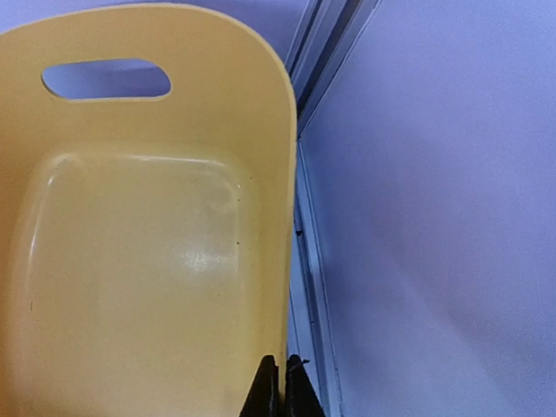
From the viewpoint of this photo, the point at 399,158 is 0.164 m away.
The photo places the point at 474,323 at a depth of 0.113 m.
The point at 335,219 is at a depth of 0.241 m.
The z-distance from the camera to the point at 304,66 is 0.224 m.
The point at 519,131 is at a depth of 0.086 m.
From the viewpoint of this photo, the point at 414,71 is 0.138 m away.
The point at 179,160 lies at roughly 0.204 m from the camera.
